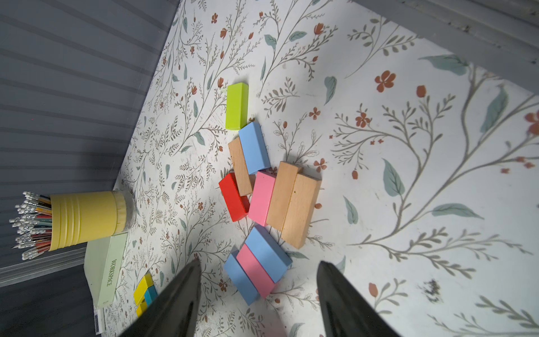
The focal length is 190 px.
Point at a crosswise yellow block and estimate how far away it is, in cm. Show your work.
Pixel: (236, 90)
Endpoints: (226, 106), (247, 107)
Size in pixels = √((247 - 226)² + (107 - 106)²) = 21 px
Physical size ≈ 3.2 cm
Depth = focal length × physical size / size in pixels = 190 × 3.2 / 21 = 29.0 cm
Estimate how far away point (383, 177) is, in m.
0.173
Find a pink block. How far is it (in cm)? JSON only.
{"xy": [262, 282], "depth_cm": 23.8}
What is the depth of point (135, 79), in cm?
48.8
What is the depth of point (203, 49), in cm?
34.1
